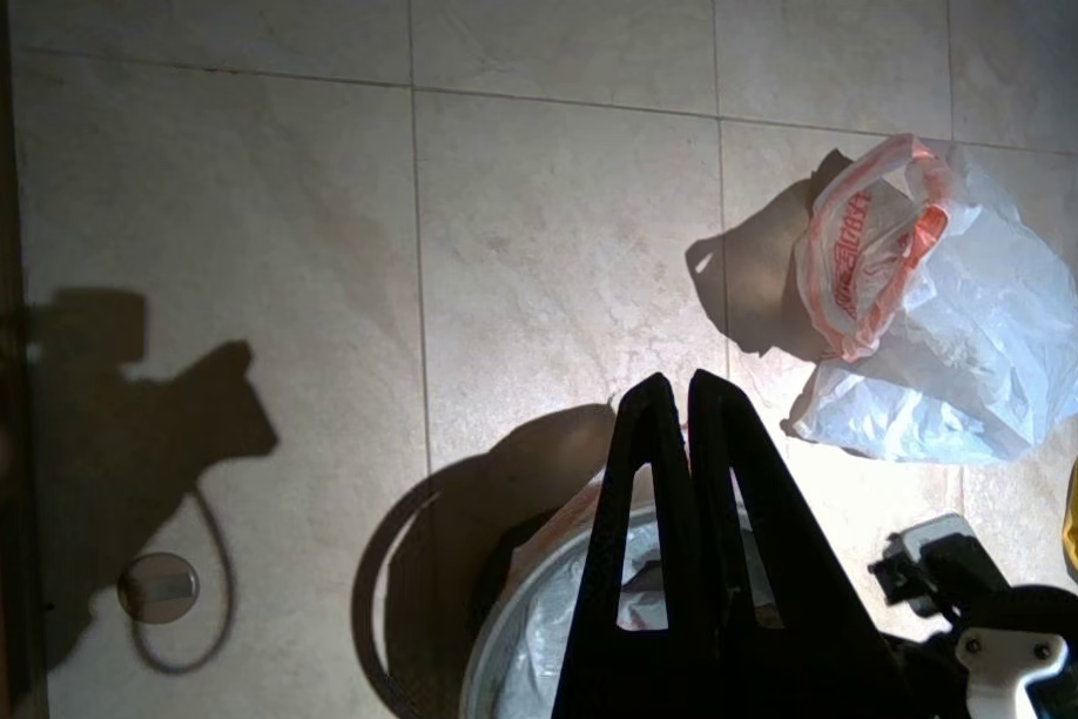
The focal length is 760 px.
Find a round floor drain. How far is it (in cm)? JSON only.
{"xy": [156, 585], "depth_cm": 64.2}
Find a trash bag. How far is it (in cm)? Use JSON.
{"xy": [923, 266], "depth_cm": 51.0}
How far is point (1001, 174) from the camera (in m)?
0.910
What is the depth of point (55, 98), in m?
0.622
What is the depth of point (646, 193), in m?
0.777
